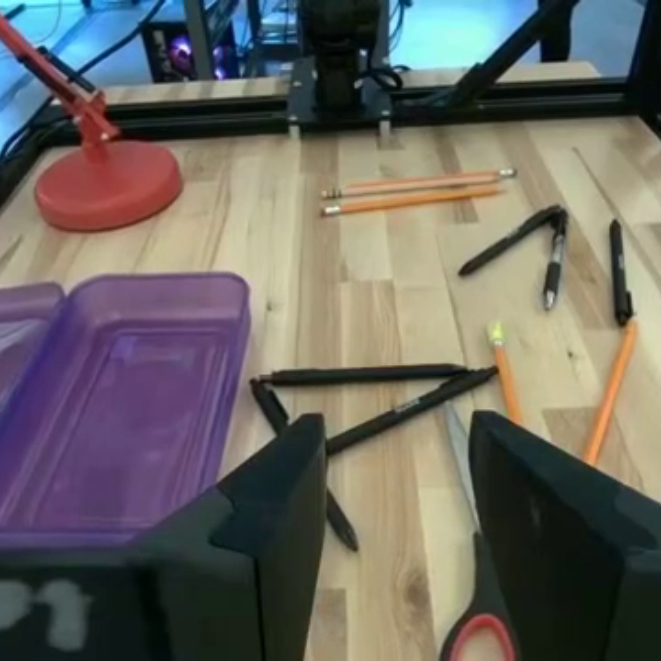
Question: i need to know: does the orange pencil seen at x=632, y=327 go farther from the camera or closer to the camera when it's moved to the scissors seen at x=485, y=616?
Answer: closer

Question: The orange pencil seen at x=632, y=327 is where the scissors seen at x=485, y=616 has to end up. Which way does it move, left or right?
Answer: right

Question: In the frame, which way do you look from the scissors seen at x=485, y=616 to find the orange pencil seen at x=632, y=327: down or up?
Answer: up

Question: Assuming the gripper does not move, does the black pen seen at x=465, y=382 need to slide leftward to line up with it?
Answer: yes

Question: Down or up in the picture: which way must the scissors seen at x=485, y=616 go to end up at the black pen seen at x=465, y=382?
Answer: up

